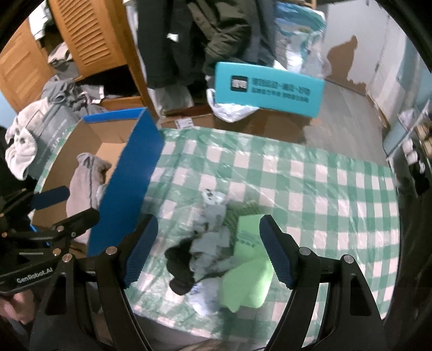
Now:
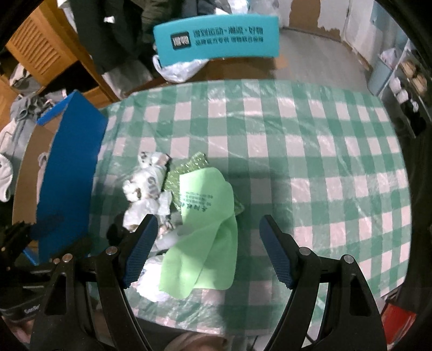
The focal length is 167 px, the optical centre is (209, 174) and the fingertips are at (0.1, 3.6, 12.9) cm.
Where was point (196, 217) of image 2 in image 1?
[247, 251]
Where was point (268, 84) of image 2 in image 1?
[311, 151]
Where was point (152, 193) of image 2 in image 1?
[216, 227]
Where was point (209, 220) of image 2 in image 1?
[256, 254]
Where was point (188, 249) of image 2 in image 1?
[239, 275]
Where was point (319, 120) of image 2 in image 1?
[341, 186]
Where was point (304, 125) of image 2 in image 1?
[330, 190]
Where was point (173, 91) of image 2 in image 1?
[235, 138]
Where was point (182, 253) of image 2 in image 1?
[235, 278]
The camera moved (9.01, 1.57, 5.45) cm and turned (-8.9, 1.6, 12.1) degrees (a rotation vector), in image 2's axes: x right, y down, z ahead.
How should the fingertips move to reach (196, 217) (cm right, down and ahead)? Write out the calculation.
Same point in image 1: (247, 251)
Lens distortion: too large to triangulate
Estimated depth ≈ 21.0 cm
Right of the camera = (x - centre x) · depth / focal length = (196 - 209) · 21.0 / 167 = -1.6 cm
Down from the camera = (y - centre y) · depth / focal length = (217 - 174) · 21.0 / 167 = 5.4 cm
Offset = (right, down, depth) - fingertips = (-1.6, 5.4, 21.0) - (0.1, 3.6, 12.9) = (-1.7, 1.8, 8.1) cm
If I closed now, would that point be between the fingertips? no
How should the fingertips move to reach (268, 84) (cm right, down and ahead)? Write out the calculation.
Same point in image 1: (311, 151)
Lens distortion: too large to triangulate
Estimated depth ≈ 24.8 cm
Right of the camera ≈ 10.4 cm
Down from the camera ≈ -15.9 cm
Offset = (right, down, depth) - fingertips = (10.4, -15.9, 24.8) - (0.1, 3.6, 12.9) = (10.3, -19.5, 11.9) cm
If I closed now, would that point be between the fingertips? no
